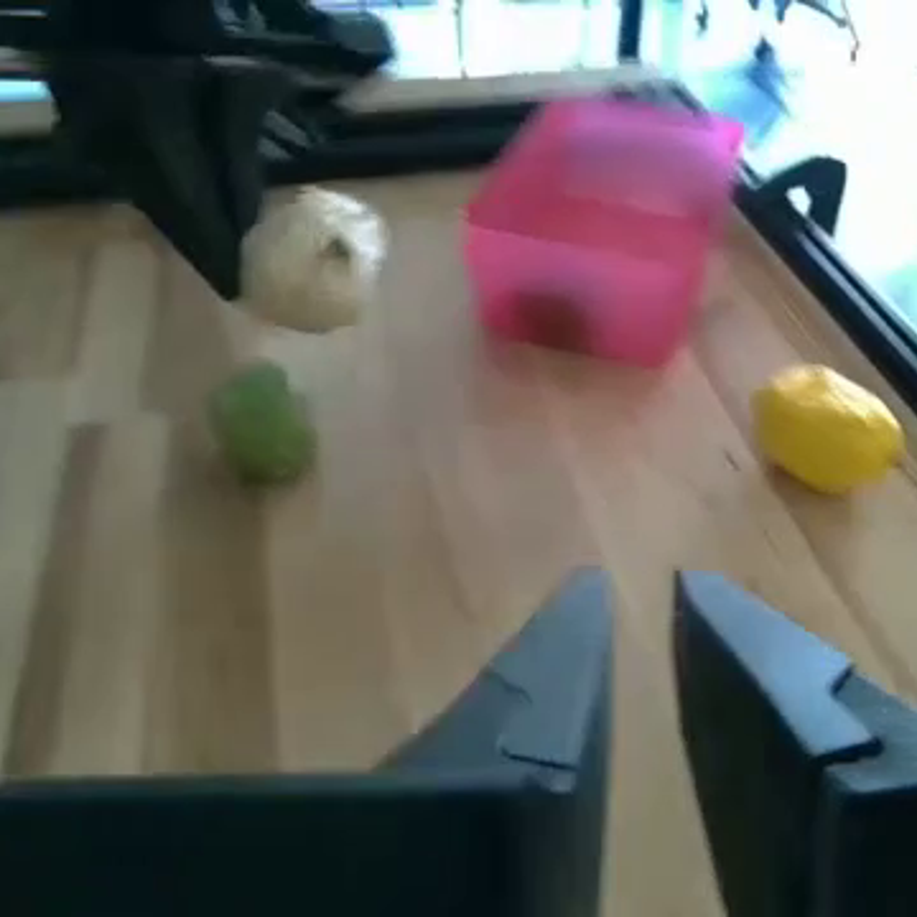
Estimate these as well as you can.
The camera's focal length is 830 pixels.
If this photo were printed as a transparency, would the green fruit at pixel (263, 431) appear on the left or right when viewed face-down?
right

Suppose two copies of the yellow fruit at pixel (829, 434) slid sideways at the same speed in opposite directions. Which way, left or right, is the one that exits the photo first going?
right

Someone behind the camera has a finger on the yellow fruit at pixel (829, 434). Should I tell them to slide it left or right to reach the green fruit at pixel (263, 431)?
left

